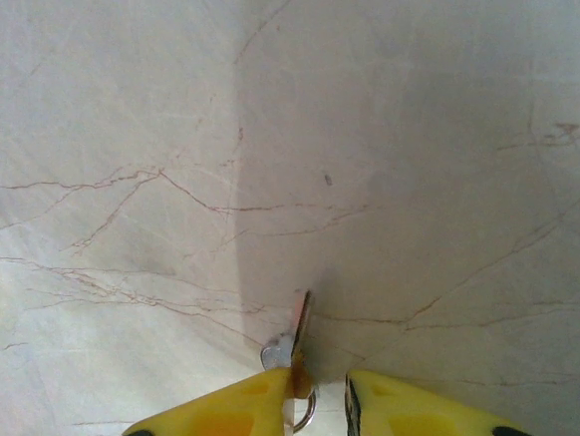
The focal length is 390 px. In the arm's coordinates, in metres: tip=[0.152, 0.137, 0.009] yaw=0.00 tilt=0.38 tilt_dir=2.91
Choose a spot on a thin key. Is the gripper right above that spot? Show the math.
Thin key: at (299, 326)
Spot straight below the gripper: (323, 383)
Offset right in the image ≈ -0.006 m
Offset up in the image ≈ 0.016 m
Image right, in the arm's axes = (cos(yaw), sin(yaw)) = (cos(0.00), sin(0.00)) = (1.000, 0.000)
Image up, in the arm's axes = (-sin(yaw), cos(yaw)) = (0.000, 1.000)
Move = offset right × image right + offset up × image up = -0.006 × (1.000, 0.000) + 0.016 × (0.000, 1.000) = (-0.006, 0.016) m
Goal = tip + move = (0.152, 0.137) + (-0.006, 0.016) = (0.146, 0.153) m
Length of the move = √((-0.006)² + 0.016²) = 0.017 m
Lined up (within 0.02 m)? 0.017 < 0.02, so yes
